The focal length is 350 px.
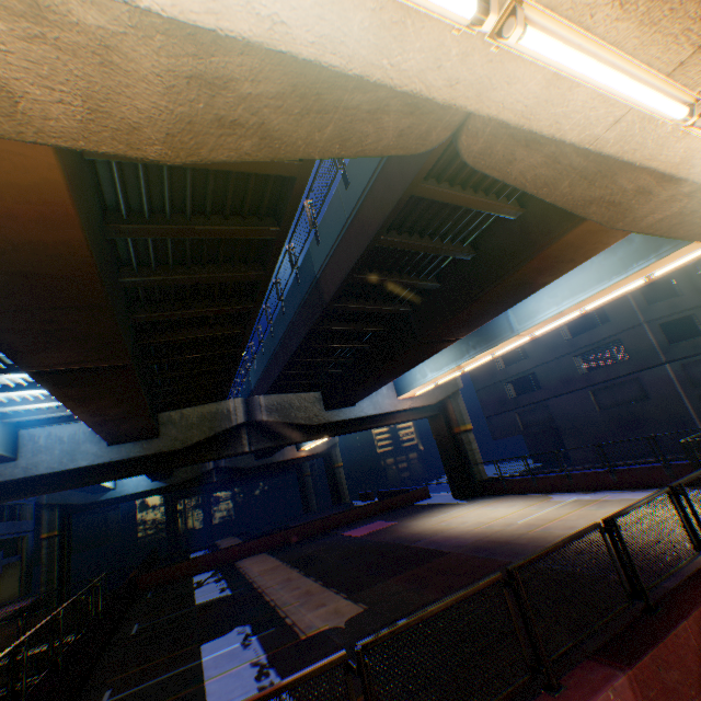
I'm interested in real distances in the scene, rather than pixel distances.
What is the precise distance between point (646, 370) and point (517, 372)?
10332mm

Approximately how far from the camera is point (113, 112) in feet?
8.64

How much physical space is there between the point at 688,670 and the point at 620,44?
7087 mm

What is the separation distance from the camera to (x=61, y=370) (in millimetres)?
8344

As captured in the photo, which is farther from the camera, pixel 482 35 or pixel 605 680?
pixel 605 680

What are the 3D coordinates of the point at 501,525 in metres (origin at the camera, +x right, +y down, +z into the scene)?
(6.75, 7.83, 15.71)

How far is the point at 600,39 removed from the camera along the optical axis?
2.35 meters

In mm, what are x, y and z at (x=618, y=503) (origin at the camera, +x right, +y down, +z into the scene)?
(11139, 6355, 14578)

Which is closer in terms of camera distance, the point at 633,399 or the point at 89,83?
the point at 89,83

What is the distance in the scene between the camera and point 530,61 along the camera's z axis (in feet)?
7.79

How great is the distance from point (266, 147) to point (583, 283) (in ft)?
43.5

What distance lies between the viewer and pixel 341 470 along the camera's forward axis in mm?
48062

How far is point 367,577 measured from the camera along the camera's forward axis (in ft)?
42.9

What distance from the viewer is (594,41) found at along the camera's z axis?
2.32 m

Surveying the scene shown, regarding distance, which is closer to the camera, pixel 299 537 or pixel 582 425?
pixel 299 537

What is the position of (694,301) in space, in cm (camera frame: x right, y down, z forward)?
(2328, -329, 2369)

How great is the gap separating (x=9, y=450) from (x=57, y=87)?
59.8 feet

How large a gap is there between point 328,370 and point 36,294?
548 inches

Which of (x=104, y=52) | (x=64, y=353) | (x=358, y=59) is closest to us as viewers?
(x=358, y=59)

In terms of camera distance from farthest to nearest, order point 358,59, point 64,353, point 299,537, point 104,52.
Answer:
point 299,537, point 64,353, point 104,52, point 358,59

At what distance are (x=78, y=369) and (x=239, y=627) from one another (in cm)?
946

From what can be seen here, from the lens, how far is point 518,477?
2220 centimetres

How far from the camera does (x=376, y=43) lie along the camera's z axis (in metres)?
2.05
